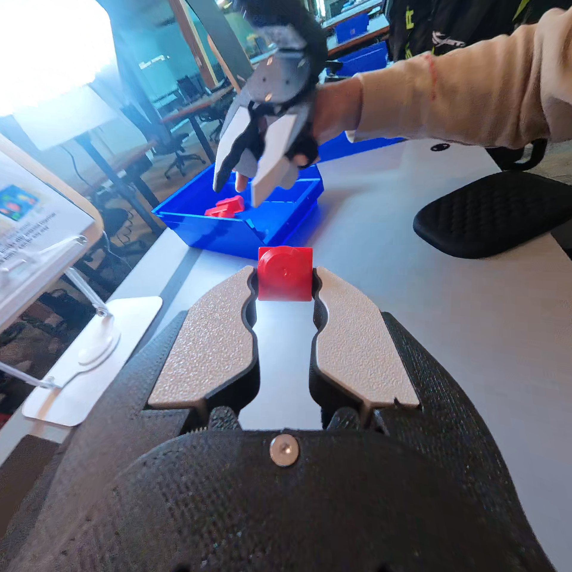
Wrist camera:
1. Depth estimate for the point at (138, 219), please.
3.101 meters
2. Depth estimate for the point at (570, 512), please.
0.158 meters
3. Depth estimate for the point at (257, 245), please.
0.397 meters
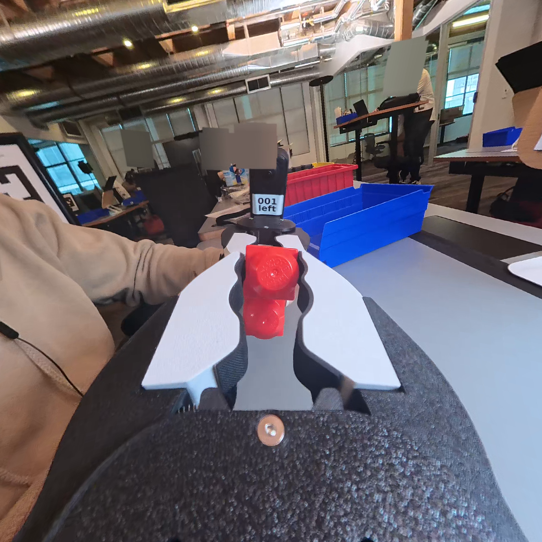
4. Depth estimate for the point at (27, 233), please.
0.300 meters
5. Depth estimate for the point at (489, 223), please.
0.504 meters
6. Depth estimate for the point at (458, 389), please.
0.215 meters
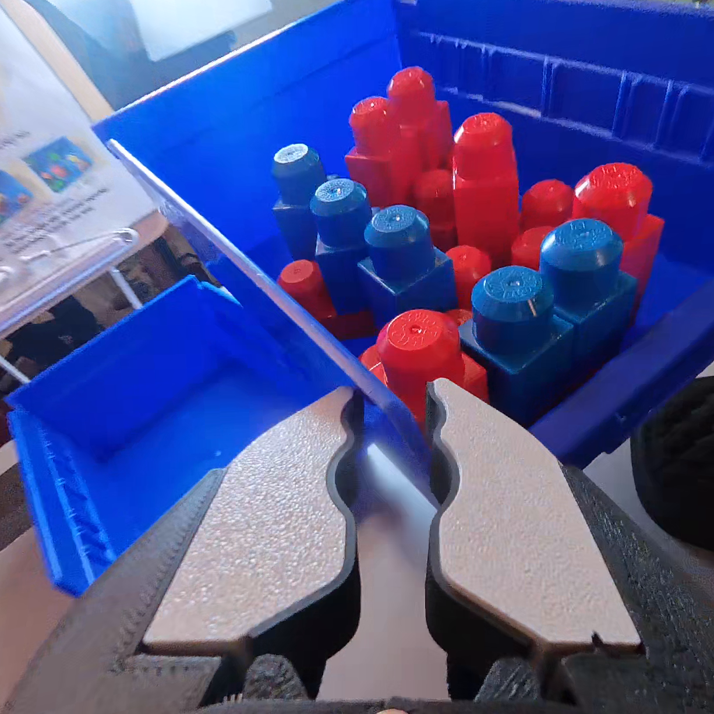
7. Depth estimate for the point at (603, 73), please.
0.237 meters
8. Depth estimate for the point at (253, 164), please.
0.337 meters
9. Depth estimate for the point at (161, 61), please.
0.736 meters
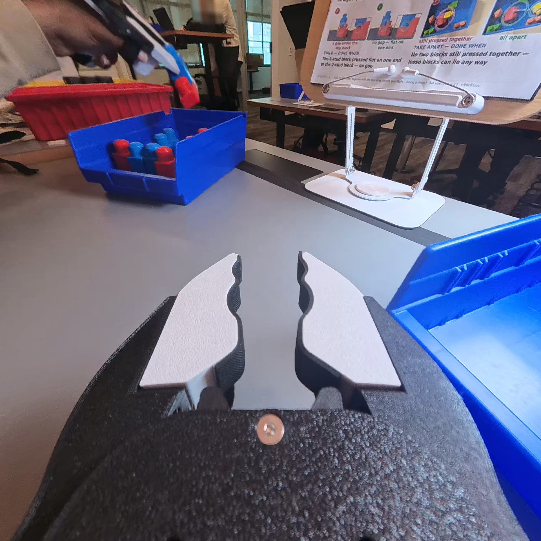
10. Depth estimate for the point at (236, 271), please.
0.115 meters
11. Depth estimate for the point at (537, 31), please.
0.221 meters
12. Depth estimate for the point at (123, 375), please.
0.064 meters
